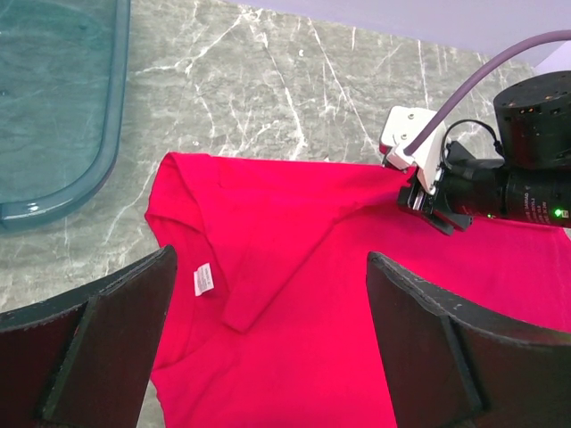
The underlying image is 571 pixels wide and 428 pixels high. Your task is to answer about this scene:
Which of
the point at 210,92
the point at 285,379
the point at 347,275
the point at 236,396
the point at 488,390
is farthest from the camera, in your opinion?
the point at 210,92

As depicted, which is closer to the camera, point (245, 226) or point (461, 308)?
point (461, 308)

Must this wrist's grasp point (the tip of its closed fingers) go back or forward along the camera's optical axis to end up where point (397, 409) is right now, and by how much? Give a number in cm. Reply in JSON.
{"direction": "back", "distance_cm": 4.1}

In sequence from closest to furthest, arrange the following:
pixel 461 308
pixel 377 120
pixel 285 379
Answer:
pixel 461 308, pixel 285 379, pixel 377 120

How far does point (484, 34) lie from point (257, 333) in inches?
29.45

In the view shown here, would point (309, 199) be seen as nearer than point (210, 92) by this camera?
Yes

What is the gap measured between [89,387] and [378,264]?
0.323ft

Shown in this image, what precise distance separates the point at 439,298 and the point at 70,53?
494 mm

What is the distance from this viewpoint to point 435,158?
0.331m

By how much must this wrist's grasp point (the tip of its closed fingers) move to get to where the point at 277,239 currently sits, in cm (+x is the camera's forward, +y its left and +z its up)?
(25.1, 0.2, -0.9)

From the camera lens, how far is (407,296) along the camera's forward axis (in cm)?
9.9

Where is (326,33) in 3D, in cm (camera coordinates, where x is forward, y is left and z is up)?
(59.9, -7.4, 31.6)

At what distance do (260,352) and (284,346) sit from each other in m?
0.027

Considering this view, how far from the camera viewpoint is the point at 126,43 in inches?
13.93

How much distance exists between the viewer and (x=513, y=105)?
0.833ft

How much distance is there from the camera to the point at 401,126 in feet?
1.015

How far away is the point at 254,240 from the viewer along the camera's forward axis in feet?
1.280

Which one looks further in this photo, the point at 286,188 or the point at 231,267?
the point at 286,188

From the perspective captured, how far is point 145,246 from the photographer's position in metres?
0.359

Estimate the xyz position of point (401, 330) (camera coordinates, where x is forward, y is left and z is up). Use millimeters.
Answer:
(104, -35, -34)

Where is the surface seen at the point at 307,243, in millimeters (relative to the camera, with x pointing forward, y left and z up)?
(411, -27, -32)

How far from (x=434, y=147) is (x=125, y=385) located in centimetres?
30.7

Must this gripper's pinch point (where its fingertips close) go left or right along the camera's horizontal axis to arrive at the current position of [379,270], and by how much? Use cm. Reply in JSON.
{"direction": "right", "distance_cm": 4.1}

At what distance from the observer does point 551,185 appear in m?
0.273

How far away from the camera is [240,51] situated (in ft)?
1.688

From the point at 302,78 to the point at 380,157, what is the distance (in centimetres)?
16.9

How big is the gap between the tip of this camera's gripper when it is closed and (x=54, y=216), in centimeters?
21.7
